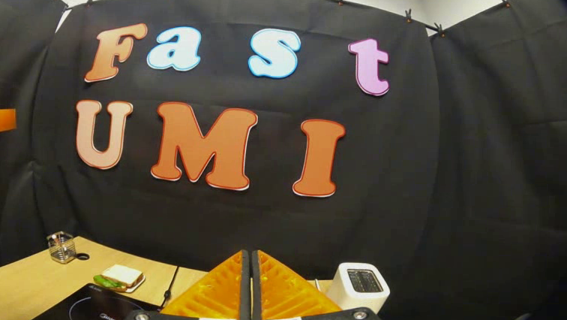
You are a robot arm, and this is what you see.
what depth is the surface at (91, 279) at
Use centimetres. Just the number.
42.7
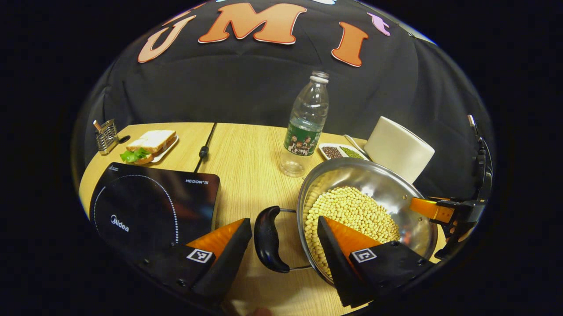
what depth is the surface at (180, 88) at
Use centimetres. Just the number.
36.5
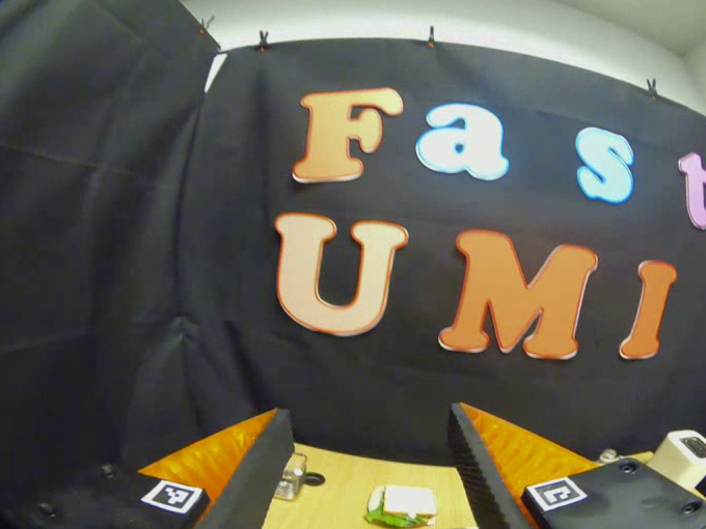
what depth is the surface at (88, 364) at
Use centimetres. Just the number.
48.6
